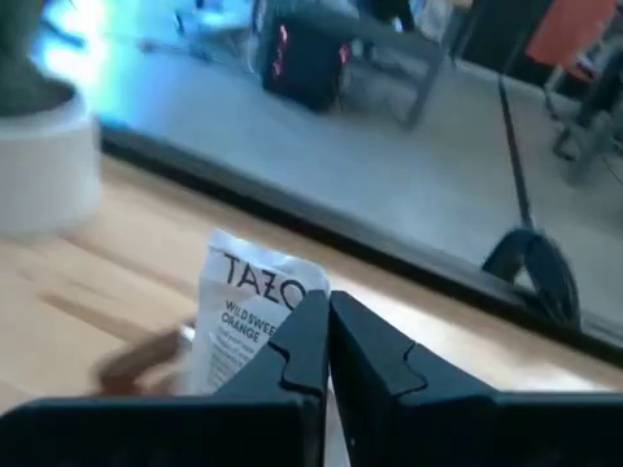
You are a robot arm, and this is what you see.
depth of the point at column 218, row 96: 258 centimetres.
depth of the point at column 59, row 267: 25 centimetres.
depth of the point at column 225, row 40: 322 centimetres.
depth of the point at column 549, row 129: 388 centimetres.
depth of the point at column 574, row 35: 376 centimetres.
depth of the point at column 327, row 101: 272 centimetres.
